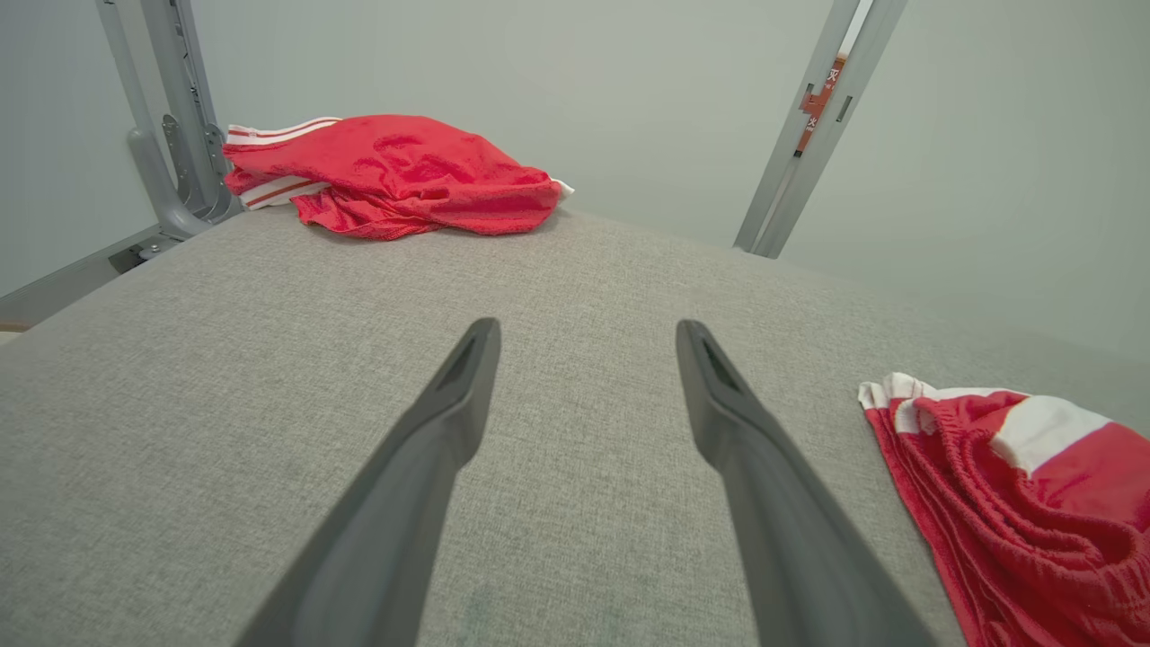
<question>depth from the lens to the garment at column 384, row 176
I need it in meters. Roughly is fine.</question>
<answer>0.36 meters</answer>
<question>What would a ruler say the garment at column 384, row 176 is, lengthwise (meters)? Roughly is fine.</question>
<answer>0.27 meters</answer>
